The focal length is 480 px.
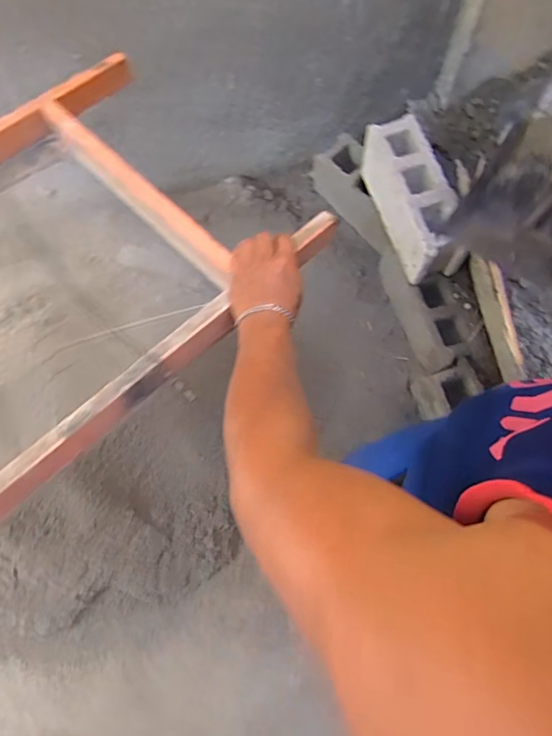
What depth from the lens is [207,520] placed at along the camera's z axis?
4.049ft

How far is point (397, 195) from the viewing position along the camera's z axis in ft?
4.126

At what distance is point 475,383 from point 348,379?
1.205 ft

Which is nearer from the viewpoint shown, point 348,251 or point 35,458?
point 35,458

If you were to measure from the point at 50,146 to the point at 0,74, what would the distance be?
537 millimetres

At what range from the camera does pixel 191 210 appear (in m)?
1.645

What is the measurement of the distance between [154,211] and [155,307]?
0.787 m

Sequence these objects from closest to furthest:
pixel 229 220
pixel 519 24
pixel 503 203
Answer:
pixel 503 203 < pixel 519 24 < pixel 229 220

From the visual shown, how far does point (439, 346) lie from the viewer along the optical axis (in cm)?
129.2

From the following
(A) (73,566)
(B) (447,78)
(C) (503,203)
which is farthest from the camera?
(B) (447,78)

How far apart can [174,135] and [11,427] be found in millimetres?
932

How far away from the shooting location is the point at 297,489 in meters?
0.283

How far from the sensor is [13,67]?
1093mm

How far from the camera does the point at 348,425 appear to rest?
1.418m

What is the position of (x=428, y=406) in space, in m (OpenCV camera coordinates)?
(0.401, 0.101, 1.276)

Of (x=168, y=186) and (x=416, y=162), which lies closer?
(x=416, y=162)

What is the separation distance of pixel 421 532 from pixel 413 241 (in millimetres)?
1122

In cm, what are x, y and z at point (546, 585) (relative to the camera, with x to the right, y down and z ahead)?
(7.8, 6.3, 14.0)

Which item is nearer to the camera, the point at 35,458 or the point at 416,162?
the point at 35,458

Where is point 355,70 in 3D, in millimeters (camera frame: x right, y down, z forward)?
(224, -836, 1364)

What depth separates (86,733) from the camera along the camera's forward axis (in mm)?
1224

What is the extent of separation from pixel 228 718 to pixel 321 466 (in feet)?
4.139

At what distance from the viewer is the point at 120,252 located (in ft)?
5.173
